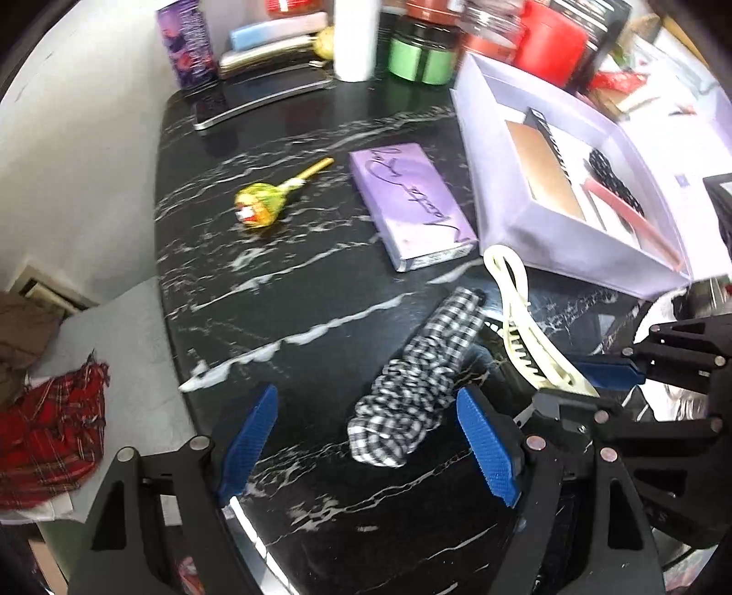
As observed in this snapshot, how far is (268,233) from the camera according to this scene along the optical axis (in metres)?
0.16

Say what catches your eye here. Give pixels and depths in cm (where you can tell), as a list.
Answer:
- phone (260, 98): 20.0 cm
- lollipop (260, 211): 14.2 cm
- purple can (187, 44)
- black-and-white checked scrunchie (421, 366): 13.7 cm
- purple box (411, 206): 15.4 cm
- clip (525, 330): 12.4 cm

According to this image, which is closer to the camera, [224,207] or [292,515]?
[292,515]

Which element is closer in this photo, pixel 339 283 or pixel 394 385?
pixel 394 385

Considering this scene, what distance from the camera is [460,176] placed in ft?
0.61

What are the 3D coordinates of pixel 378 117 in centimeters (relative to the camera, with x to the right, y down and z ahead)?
(1.2, -16.7, 20.3)

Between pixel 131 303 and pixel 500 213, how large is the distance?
0.61 metres

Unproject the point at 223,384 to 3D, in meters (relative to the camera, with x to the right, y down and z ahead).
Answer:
(-0.075, 0.040, 0.132)

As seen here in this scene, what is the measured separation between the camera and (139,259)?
1.550 feet

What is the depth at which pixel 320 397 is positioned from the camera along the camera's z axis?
0.13 m

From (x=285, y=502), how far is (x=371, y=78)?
0.37 m

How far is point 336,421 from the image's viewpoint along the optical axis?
0.430ft

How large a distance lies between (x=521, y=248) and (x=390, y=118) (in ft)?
0.52

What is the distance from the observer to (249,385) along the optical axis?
133 millimetres

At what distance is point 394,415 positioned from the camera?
12.5 cm

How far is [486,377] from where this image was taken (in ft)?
0.47

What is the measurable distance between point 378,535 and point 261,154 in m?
0.26

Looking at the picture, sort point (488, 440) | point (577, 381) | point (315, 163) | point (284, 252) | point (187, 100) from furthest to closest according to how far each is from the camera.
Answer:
point (187, 100) → point (315, 163) → point (284, 252) → point (577, 381) → point (488, 440)
